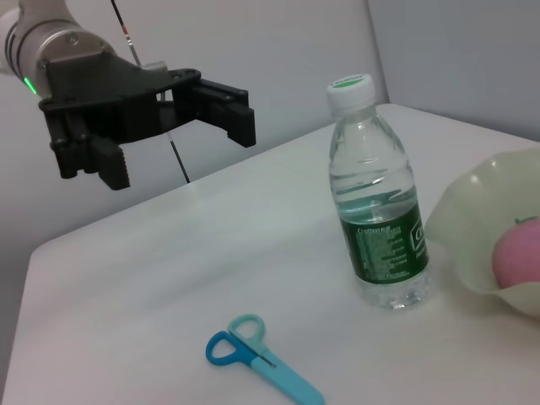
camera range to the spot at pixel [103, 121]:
0.294 m
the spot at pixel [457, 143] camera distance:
0.629 m
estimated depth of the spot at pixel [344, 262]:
0.474 m
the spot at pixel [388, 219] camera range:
0.358 m
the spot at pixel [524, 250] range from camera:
0.337 m
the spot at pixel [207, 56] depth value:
0.747 m
